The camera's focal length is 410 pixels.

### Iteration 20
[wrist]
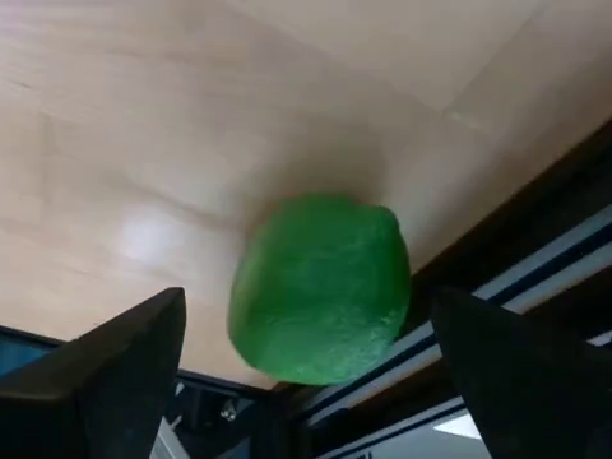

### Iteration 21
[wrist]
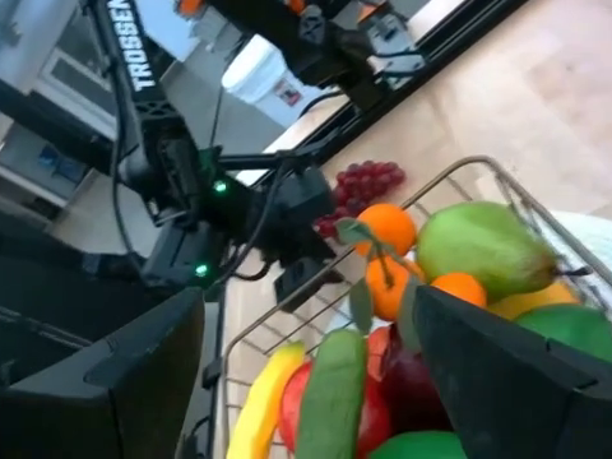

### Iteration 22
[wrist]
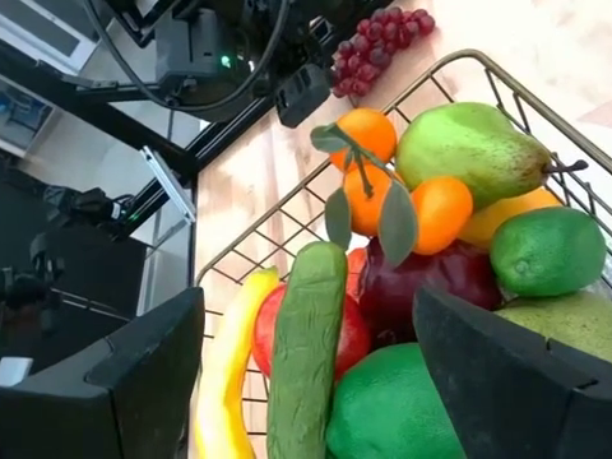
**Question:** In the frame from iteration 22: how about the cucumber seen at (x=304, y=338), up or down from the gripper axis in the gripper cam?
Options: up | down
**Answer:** down

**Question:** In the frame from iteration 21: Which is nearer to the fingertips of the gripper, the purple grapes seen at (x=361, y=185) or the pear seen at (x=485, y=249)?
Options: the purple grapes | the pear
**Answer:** the pear

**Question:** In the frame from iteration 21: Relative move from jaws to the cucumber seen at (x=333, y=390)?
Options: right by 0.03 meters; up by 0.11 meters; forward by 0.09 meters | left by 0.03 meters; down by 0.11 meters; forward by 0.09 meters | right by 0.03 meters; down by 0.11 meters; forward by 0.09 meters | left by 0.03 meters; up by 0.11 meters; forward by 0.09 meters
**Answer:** right by 0.03 meters; down by 0.11 meters; forward by 0.09 meters

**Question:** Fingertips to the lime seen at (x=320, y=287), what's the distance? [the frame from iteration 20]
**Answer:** 0.01 meters

